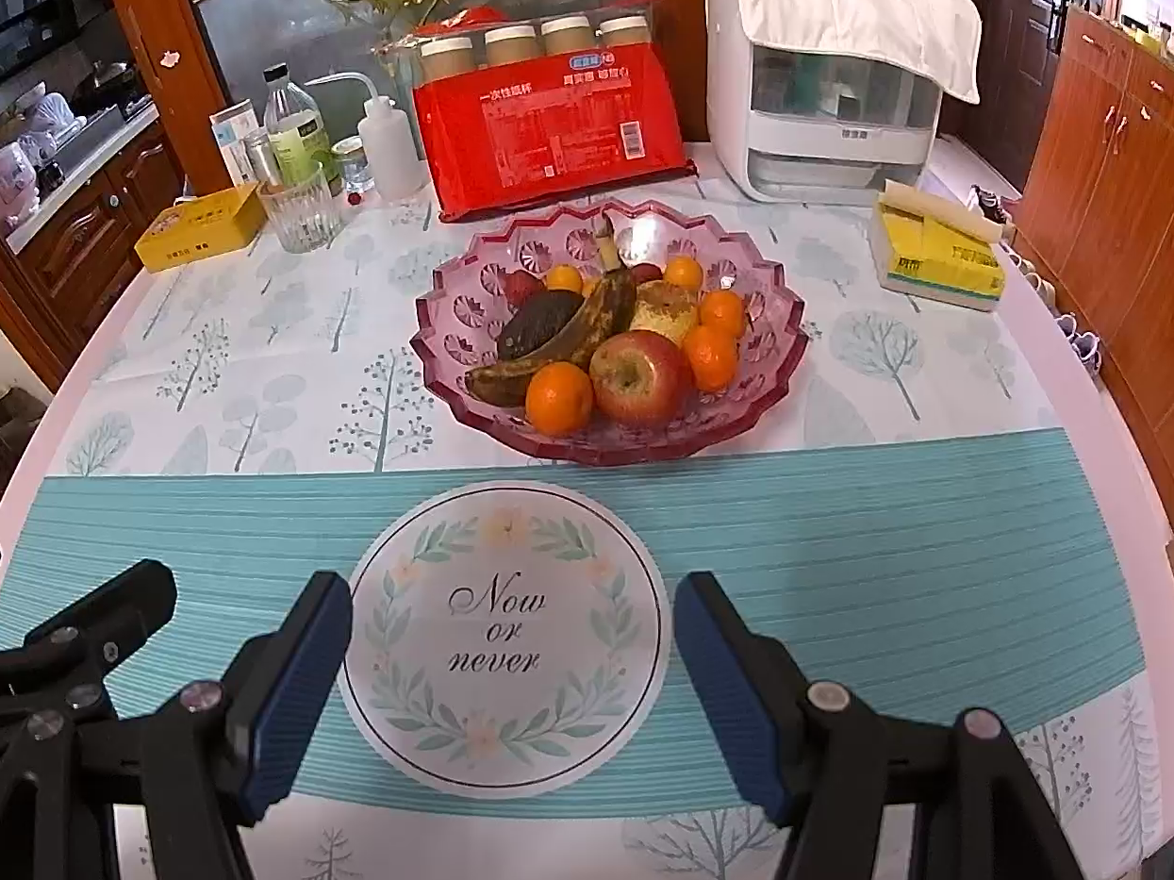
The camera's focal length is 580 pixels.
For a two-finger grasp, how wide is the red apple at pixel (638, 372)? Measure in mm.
around 63 millimetres

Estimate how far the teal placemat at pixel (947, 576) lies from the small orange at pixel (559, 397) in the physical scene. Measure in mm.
around 292 millimetres

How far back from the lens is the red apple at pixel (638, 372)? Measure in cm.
around 34.8 centimetres

